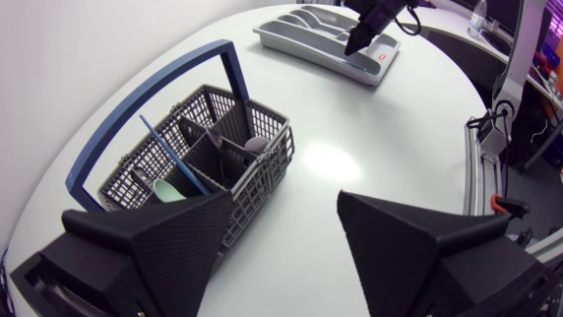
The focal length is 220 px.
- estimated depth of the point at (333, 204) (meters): 0.32
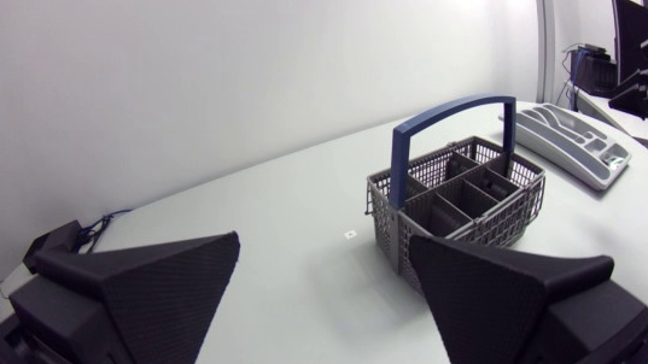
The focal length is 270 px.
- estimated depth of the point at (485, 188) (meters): 0.34
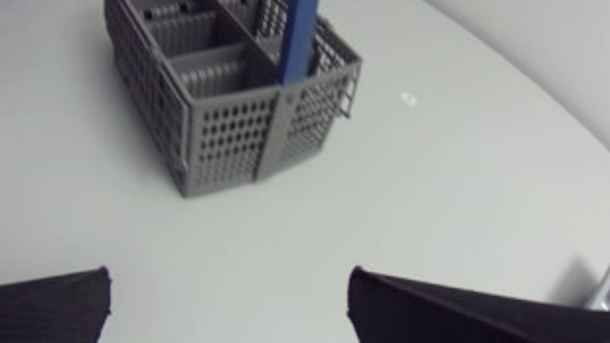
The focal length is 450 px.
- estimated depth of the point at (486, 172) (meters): 0.48
